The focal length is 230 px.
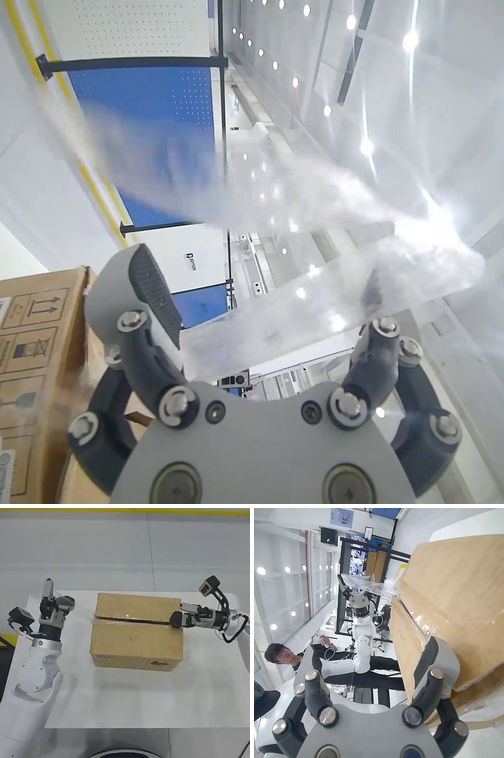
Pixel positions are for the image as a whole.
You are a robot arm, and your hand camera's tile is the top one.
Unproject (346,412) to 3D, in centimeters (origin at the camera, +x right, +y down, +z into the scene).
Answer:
(2.4, 4.2, 5.6)

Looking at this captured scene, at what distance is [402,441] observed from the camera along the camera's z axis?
6.3 centimetres

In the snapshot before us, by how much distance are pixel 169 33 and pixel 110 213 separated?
5.043 feet

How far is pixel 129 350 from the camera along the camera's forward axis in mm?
71

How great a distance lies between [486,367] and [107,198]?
6.094m

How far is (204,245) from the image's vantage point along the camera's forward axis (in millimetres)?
2923

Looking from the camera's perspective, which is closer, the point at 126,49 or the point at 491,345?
the point at 126,49

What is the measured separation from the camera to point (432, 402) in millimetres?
65

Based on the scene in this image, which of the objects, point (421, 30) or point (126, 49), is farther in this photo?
point (421, 30)

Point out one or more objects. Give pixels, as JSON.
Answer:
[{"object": "cloudy clear strip", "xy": [336, 306]}]

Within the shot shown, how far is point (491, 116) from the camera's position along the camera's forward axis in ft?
8.355

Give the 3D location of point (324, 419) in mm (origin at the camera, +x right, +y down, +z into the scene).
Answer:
(19, 44, 57)

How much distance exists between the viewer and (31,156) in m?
1.258

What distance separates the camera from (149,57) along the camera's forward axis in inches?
58.64

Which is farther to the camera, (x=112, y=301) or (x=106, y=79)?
(x=106, y=79)

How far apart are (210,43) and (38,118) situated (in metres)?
1.191

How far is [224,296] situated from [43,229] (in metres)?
2.772

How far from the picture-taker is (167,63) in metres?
1.526
